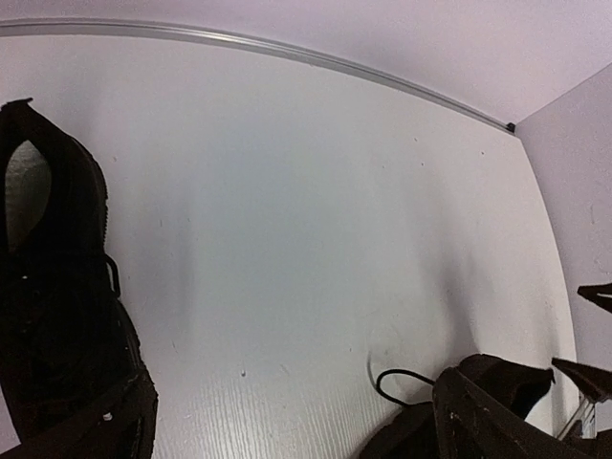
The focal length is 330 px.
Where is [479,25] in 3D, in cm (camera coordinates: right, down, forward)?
(30.4, -33.1, 41.7)

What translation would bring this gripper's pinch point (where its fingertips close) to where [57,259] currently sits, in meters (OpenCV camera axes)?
(-0.133, -0.032, 0.053)

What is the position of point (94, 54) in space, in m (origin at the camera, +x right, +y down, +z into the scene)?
(-0.231, -0.192, 0.285)

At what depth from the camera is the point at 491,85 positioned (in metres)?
0.58

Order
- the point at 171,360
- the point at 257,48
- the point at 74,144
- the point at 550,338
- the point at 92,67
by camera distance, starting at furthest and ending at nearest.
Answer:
the point at 550,338
the point at 257,48
the point at 92,67
the point at 171,360
the point at 74,144

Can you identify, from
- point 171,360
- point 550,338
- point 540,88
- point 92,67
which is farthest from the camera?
point 540,88

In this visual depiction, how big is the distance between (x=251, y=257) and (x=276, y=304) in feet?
0.16

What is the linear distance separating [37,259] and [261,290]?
0.19 metres

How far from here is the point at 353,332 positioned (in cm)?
31.1

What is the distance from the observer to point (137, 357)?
0.21m

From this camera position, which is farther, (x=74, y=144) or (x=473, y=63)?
(x=473, y=63)

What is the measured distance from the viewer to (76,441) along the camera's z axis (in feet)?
0.16

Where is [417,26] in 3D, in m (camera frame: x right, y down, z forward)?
(0.188, -0.310, 0.425)

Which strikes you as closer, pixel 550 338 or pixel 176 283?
pixel 176 283

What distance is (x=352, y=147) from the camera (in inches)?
15.63

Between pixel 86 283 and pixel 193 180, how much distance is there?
0.15 meters

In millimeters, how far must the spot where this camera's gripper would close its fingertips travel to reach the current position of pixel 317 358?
207

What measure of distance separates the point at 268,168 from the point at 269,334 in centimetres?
16.4

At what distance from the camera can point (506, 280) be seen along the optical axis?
462mm

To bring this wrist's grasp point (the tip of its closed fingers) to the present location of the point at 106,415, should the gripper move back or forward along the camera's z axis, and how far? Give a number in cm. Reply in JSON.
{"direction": "back", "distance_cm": 3.0}

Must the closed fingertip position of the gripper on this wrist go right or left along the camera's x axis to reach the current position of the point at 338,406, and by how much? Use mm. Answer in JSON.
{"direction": "right", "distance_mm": 38}

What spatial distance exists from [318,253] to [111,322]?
0.670ft

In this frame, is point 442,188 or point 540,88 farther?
point 540,88

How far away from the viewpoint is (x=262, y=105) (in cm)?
35.9

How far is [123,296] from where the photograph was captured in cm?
23.3

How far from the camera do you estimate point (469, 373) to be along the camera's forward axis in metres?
0.32

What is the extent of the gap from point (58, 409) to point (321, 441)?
226 mm
